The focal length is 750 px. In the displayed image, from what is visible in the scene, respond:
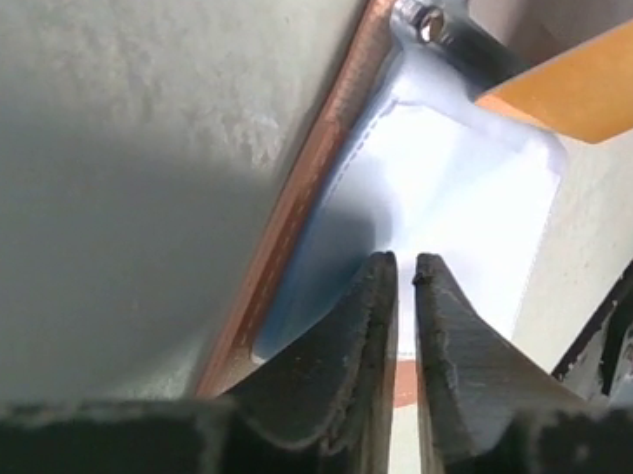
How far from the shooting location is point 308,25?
0.367 ft

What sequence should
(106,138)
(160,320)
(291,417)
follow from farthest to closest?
1. (160,320)
2. (106,138)
3. (291,417)

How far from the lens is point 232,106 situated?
0.353ft

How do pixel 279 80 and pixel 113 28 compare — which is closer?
pixel 113 28

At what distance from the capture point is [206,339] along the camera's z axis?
5.00 inches

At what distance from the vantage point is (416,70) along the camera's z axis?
12.7cm

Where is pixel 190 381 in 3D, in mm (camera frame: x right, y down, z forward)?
(-20, 24, 129)

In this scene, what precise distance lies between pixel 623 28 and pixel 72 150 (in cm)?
10.5

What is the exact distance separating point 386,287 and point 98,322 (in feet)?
0.15

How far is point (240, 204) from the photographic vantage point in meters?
0.12

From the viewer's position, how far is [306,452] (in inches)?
1.72

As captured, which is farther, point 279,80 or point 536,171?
point 536,171

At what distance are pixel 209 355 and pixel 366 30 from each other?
0.06 meters

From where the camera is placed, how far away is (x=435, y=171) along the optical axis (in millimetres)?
147

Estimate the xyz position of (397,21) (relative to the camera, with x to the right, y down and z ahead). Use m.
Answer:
(0.014, -0.036, 0.123)

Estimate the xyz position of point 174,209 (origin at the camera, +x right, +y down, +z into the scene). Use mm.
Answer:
(-20, -4, 108)

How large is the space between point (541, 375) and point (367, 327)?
1.06 inches

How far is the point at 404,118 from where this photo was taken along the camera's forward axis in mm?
131

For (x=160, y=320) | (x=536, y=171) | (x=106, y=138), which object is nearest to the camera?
(x=106, y=138)

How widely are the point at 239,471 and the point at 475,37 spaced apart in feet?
0.35

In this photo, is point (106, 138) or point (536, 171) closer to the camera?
point (106, 138)

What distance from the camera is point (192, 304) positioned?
120 millimetres
